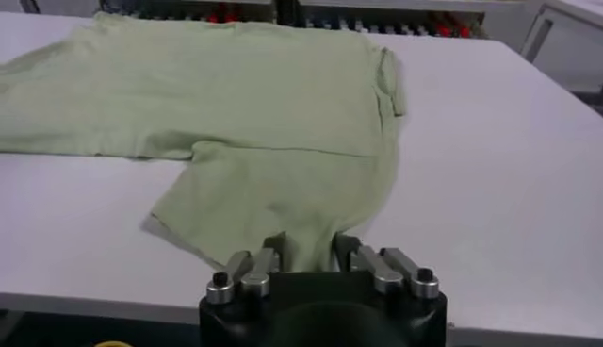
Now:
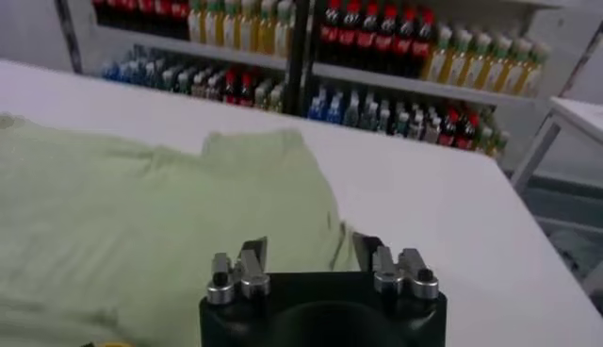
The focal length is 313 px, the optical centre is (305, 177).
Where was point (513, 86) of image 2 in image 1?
out of view
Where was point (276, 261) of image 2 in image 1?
[337, 99]
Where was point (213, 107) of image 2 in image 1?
out of view
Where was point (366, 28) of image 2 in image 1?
out of view
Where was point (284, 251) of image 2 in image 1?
[341, 91]
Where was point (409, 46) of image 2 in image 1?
out of view
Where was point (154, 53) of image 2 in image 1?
out of view
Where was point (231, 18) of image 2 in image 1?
out of view
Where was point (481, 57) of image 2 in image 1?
out of view
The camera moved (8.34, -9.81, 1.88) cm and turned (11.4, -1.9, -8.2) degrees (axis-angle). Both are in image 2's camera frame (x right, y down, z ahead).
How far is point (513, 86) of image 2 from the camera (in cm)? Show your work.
Same point in image 1: out of view, so can't triangulate
Estimated depth ≈ 118.2 cm
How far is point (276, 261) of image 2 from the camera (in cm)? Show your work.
Same point in image 1: (337, 99)
Lens distortion: small
Corrected for the turn = (337, 99) rotated by (-11.4, 1.9, 8.2) degrees = (353, 168)
Disparity in y = 168 − 261 = -93 px
Pixels from centre = 168 − 177 = -9 px
Depth = (focal length × move down − pixels from centre × move ahead) / disparity = (313 × (-9.81) − (-9) × 1.88) / (-93) = (-3070.53 − (-16.92)) / (-93) = -3053.61 / (-93) = 32.8 cm
